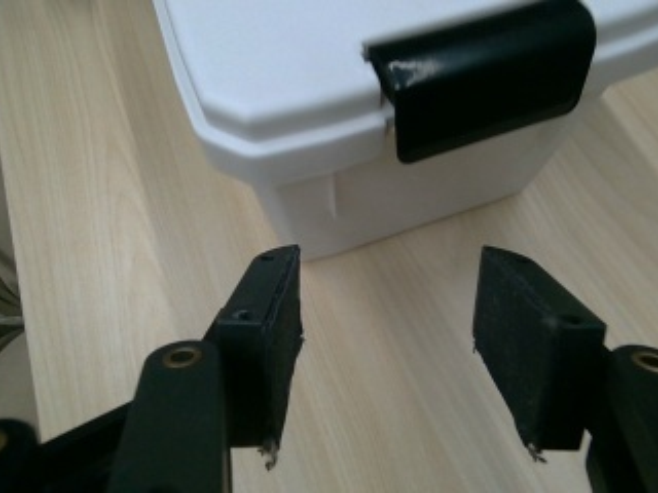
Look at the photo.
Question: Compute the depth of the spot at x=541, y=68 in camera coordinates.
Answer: Close to 132 mm.

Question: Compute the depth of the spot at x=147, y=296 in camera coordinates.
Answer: Close to 263 mm.

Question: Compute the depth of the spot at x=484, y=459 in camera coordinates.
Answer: Close to 224 mm.

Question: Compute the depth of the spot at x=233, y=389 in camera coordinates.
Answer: Close to 76 mm.

